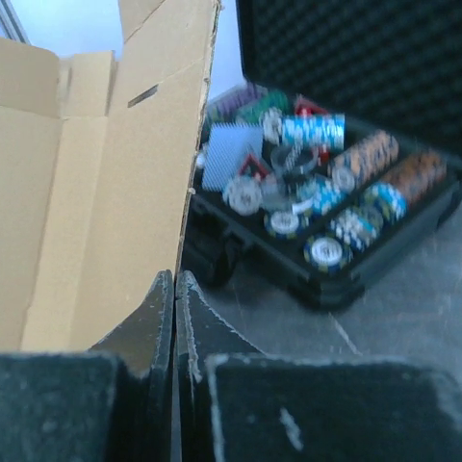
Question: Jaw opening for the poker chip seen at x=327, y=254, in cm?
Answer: 3.9 cm

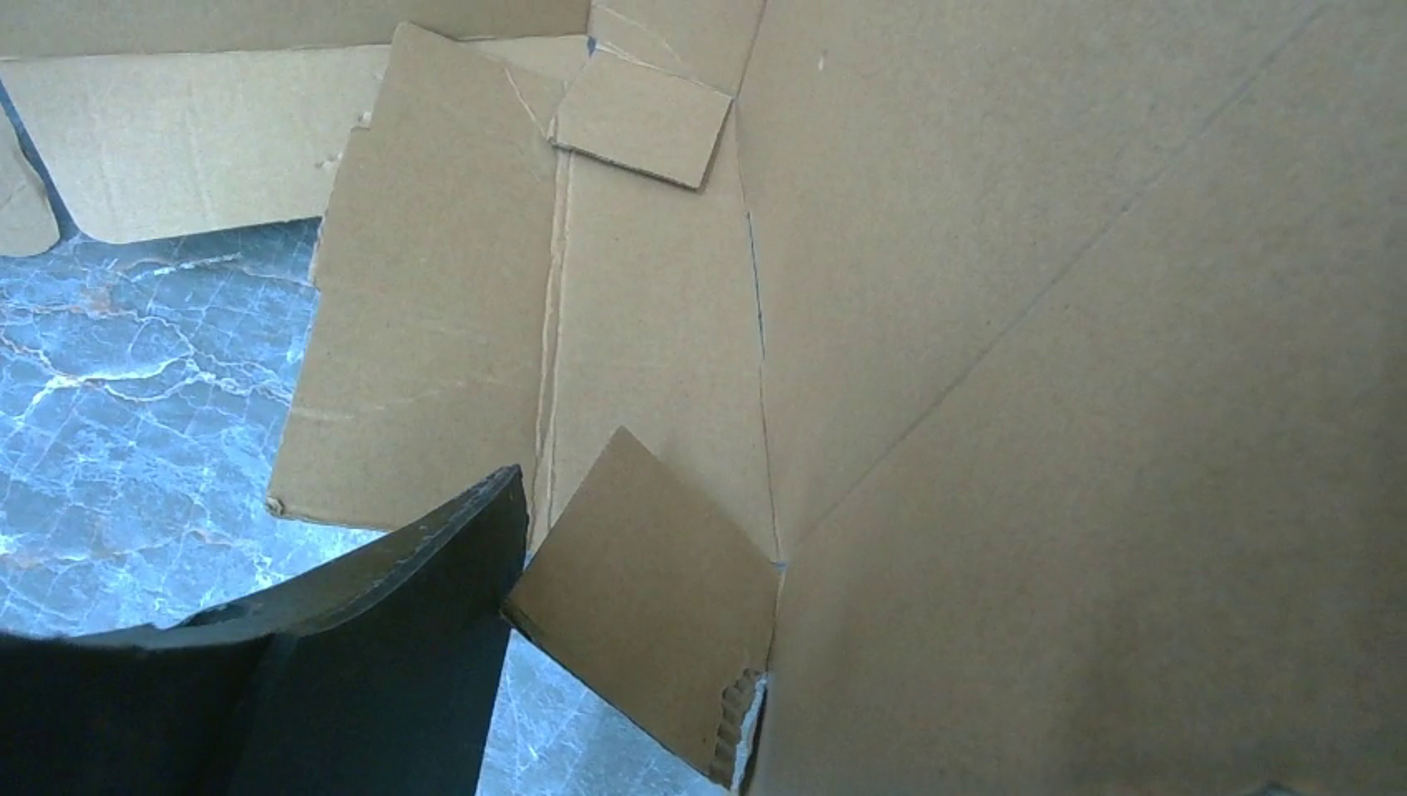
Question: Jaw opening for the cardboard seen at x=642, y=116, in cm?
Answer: 5.4 cm

